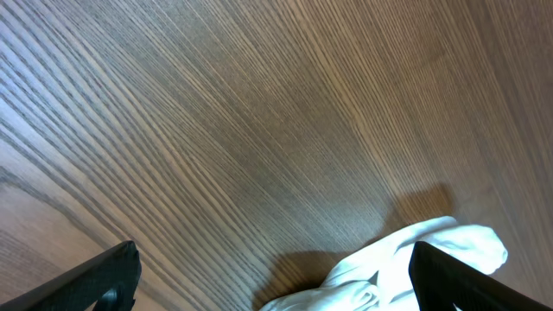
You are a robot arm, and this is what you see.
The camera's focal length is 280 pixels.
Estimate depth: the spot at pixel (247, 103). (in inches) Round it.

~9 inches

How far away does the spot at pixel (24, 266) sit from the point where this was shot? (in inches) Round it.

~9 inches

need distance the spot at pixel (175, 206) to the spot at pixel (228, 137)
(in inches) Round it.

~3 inches

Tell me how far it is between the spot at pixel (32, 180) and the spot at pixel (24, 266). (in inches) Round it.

~3 inches

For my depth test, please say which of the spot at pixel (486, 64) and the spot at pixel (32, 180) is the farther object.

the spot at pixel (486, 64)

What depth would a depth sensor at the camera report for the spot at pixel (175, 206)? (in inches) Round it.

~9 inches

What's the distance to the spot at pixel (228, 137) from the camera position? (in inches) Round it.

~9 inches

